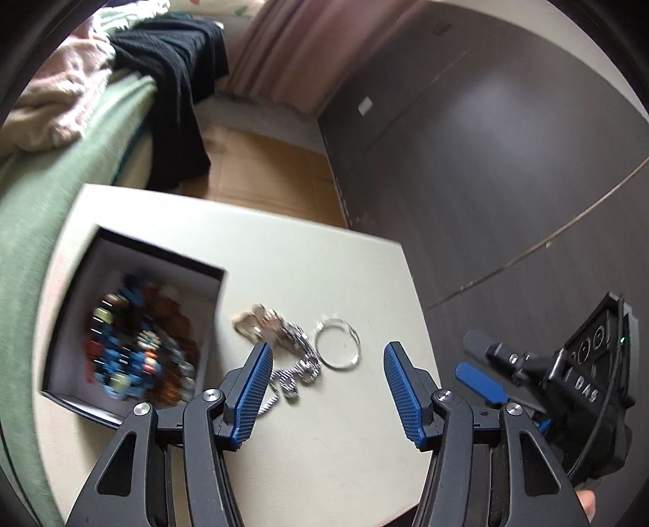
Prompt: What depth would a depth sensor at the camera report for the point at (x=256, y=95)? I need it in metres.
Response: 1.087

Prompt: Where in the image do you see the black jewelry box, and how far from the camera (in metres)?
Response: (x=134, y=328), 0.122 m

